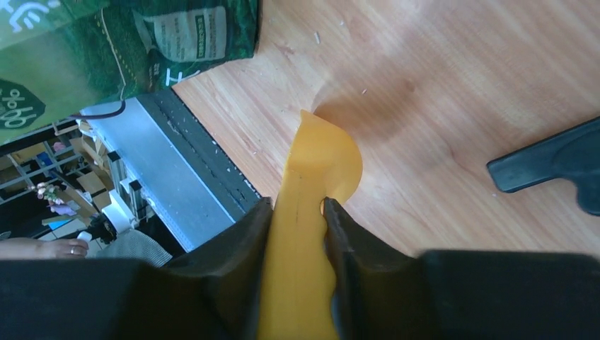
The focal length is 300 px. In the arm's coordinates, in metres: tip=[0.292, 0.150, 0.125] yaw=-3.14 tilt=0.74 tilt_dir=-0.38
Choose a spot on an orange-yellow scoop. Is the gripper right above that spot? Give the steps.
Orange-yellow scoop: at (323, 166)
Going straight down, the gripper lands at: (338, 163)
Offset right in the picture: about 0.002 m
Offset up in the picture: about 0.008 m
Picture right, in the arm's axes = (cos(yaw), sin(yaw)) = (cos(-3.14), sin(-3.14)) = (-1.000, -0.002)
Picture up, in the arm's axes = (-sin(yaw), cos(yaw)) = (0.002, -1.000)
Move = offset right * picture right + offset up * picture up = 0.002 * (-1.000, -0.002) + 0.008 * (0.002, -1.000) = (-0.002, -0.008) m
Goal = tip + move = (0.292, 0.150) + (-0.002, -0.008) = (0.290, 0.142) m
Distance to move = sqrt((-0.002)^2 + (-0.008)^2) = 0.008 m
Lined up (within 0.02 m)? 0.008 < 0.02, so yes
